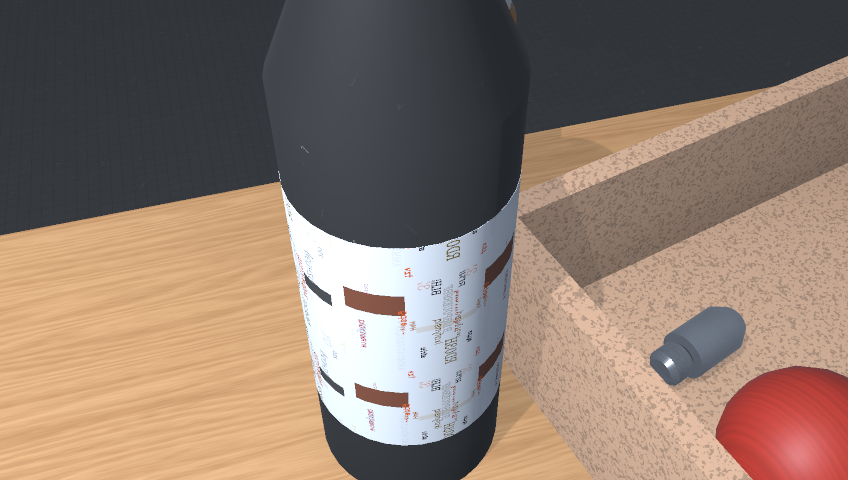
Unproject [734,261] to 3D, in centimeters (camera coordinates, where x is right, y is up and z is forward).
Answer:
(15.6, -1.1, 44.0)

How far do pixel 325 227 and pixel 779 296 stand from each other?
267mm

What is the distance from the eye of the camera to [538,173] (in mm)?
490

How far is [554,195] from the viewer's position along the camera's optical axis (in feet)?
1.216

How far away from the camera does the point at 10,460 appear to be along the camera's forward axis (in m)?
0.371

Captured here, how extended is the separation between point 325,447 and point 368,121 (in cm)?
19.7

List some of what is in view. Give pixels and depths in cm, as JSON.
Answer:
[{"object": "plug", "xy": [699, 344], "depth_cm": 37.9}]

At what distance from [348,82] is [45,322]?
27.3cm

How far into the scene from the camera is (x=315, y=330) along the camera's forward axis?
30.3 centimetres

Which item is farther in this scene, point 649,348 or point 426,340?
point 649,348

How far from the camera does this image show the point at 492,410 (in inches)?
13.82

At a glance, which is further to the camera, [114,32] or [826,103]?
[114,32]

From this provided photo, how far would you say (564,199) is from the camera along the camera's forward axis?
0.371 metres

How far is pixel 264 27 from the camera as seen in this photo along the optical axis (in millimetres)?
2233

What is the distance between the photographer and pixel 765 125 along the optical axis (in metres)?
0.416

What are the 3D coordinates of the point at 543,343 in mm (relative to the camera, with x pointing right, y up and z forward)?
(49, -42, 357)

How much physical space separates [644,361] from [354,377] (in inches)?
4.07

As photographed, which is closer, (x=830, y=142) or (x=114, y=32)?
(x=830, y=142)
